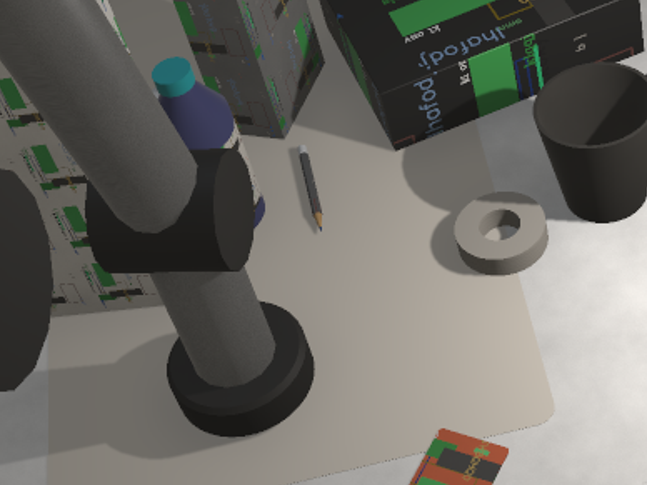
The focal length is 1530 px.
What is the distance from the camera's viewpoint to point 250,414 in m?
1.083

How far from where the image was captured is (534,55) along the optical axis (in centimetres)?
124.4

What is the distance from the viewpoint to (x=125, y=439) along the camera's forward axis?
1.129 m

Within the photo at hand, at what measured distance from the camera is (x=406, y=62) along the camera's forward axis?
123.9 cm

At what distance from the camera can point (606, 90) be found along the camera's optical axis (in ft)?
3.794

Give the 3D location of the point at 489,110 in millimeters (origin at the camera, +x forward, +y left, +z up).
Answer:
(1268, -137, 109)

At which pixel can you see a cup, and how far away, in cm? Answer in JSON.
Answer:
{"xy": [599, 119], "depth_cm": 117.4}

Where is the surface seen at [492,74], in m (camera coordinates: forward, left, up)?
(1.243, -0.137, 0.136)

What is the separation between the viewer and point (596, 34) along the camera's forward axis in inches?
49.17

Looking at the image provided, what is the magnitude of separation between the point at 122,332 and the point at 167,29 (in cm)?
36.5

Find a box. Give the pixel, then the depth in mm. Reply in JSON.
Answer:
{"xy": [477, 12], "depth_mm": 1260}

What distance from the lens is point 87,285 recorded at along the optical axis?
3.925ft

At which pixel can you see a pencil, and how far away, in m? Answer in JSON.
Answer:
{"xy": [310, 185], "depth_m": 1.252}

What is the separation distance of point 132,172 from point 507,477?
0.333 meters

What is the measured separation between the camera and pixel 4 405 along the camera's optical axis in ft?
3.866
